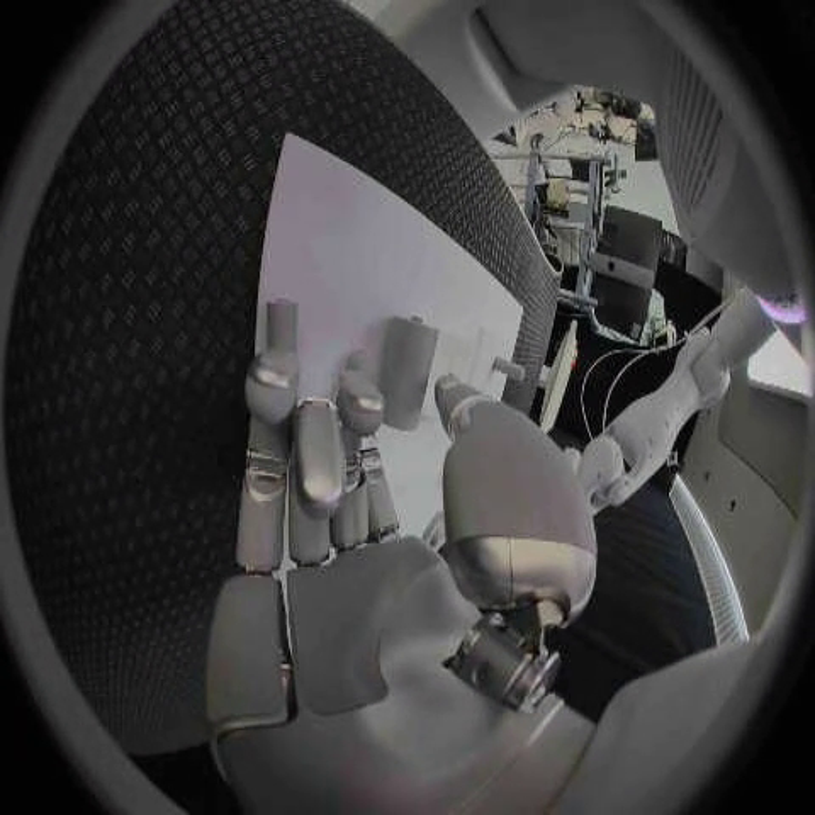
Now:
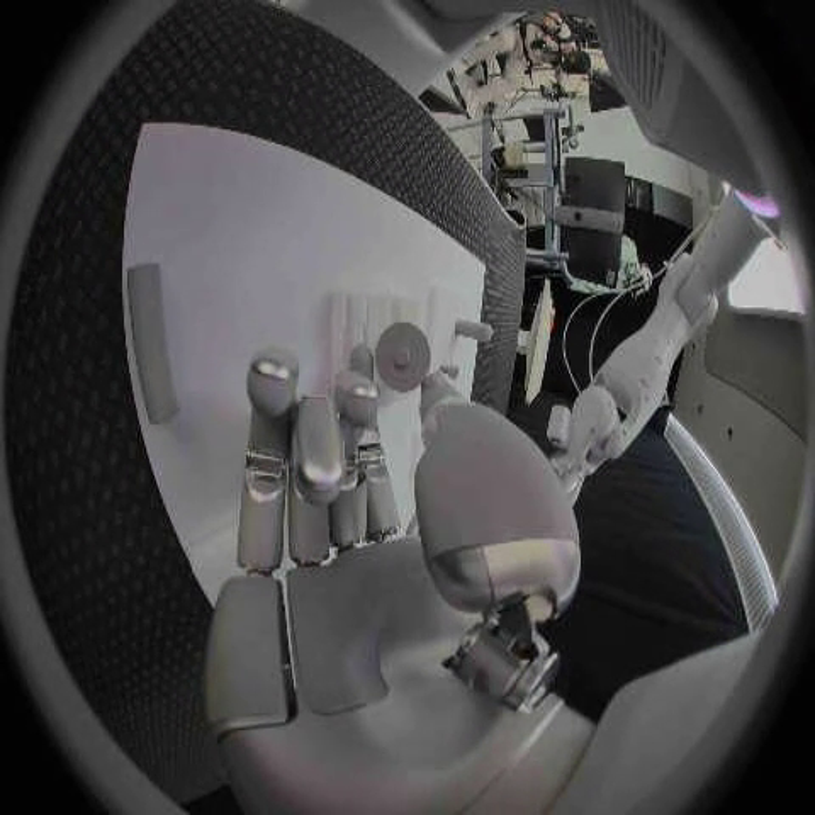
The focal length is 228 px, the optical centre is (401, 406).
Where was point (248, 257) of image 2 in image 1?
[348, 277]
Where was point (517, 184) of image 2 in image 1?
[556, 223]
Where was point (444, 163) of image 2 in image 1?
[500, 213]
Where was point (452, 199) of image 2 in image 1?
[500, 243]
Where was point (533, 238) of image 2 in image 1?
[566, 277]
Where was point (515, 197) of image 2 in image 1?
[553, 235]
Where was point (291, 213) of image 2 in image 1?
[384, 246]
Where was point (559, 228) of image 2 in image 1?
[592, 273]
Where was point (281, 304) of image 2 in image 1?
[367, 322]
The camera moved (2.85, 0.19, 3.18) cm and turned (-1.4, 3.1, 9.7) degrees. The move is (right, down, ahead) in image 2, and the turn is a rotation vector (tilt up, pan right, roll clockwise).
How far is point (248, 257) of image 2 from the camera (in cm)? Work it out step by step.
In image 1: (348, 277)
Lens distortion: too large to triangulate
Estimated depth ≈ 9.0 cm
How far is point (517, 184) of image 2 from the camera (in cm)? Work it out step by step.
In image 1: (556, 223)
Lens distortion: too large to triangulate
Estimated depth ≈ 91.7 cm
